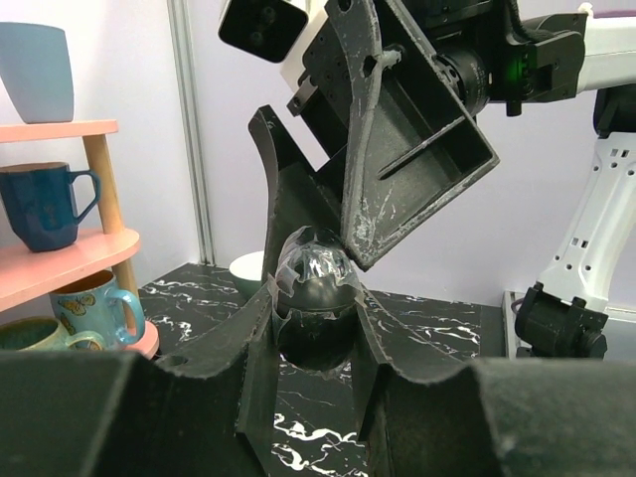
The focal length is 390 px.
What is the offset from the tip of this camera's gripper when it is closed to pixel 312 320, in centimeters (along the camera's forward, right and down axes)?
(-4.6, 0.0, 0.2)

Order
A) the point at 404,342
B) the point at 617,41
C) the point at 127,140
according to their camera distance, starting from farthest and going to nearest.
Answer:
the point at 127,140 → the point at 617,41 → the point at 404,342

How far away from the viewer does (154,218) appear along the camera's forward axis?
2.900 feet

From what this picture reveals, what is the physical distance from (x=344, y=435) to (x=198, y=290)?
0.496 metres

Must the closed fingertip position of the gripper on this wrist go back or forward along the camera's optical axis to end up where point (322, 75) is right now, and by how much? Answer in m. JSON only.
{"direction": "forward", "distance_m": 0.056}

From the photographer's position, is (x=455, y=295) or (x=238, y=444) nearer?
(x=238, y=444)

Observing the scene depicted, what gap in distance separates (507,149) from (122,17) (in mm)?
777

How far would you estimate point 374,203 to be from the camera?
0.460 feet

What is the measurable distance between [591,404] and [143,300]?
2.858 ft

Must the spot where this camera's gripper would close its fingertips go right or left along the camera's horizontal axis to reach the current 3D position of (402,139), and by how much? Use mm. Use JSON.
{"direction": "right", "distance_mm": 36}

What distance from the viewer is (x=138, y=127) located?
0.811m

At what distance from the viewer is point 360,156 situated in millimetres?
143

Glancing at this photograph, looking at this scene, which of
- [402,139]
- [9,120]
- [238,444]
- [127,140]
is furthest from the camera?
[127,140]

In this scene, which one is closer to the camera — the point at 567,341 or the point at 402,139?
the point at 402,139

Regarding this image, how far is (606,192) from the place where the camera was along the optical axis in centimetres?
41.5

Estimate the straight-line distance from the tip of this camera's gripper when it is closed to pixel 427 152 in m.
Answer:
0.075

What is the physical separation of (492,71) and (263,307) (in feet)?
0.802

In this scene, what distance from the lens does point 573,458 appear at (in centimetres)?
2.9

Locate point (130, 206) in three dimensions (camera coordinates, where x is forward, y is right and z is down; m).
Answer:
(0.818, -0.401, -0.076)

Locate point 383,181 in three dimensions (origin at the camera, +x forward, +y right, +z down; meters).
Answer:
(0.146, 0.024, -0.023)

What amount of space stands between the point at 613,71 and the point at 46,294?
78.9cm

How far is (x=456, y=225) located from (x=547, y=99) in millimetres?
537

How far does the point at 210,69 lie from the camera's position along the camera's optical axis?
2.881 ft

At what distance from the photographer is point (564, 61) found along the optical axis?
0.843 feet

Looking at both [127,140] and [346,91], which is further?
[127,140]

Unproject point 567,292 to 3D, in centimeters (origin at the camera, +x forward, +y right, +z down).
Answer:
(43.0, 27.9, 5.7)

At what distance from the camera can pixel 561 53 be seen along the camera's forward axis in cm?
25.3
